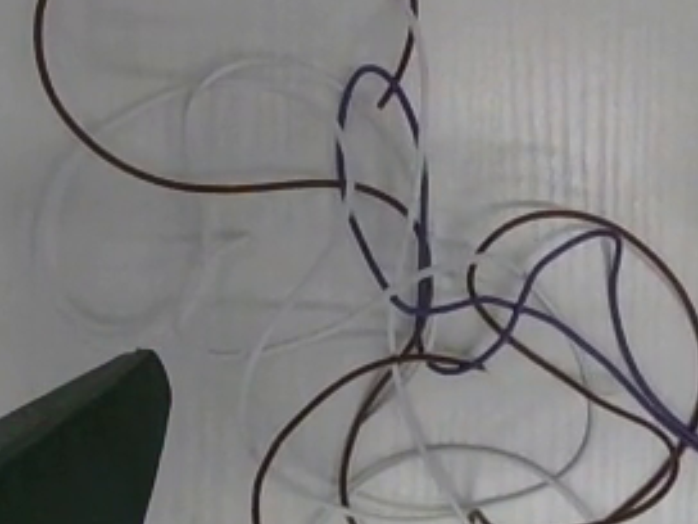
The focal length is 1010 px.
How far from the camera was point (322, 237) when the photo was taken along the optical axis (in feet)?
0.871

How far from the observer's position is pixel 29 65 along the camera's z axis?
259 millimetres

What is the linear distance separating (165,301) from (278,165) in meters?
0.046

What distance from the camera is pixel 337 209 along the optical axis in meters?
0.265

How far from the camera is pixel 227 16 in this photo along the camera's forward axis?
258 mm

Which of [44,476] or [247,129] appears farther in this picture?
[247,129]

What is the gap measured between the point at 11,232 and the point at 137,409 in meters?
0.140

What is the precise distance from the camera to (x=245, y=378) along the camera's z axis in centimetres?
27.1

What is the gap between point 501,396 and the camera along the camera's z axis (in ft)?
0.893

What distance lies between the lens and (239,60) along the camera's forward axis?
0.259 meters

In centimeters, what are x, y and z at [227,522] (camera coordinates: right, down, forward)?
(-3.5, 7.1, 27.6)

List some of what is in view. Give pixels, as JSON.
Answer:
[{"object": "purple cable", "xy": [629, 358]}, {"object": "pale white cable", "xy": [478, 509]}]

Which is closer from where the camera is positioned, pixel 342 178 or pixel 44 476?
pixel 44 476

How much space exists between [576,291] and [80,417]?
0.569 feet

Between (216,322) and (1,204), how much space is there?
62 millimetres

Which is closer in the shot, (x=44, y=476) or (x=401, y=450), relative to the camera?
(x=44, y=476)

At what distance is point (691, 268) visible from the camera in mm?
267

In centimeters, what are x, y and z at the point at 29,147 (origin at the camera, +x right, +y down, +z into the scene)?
(-8.2, -2.9, 26.2)
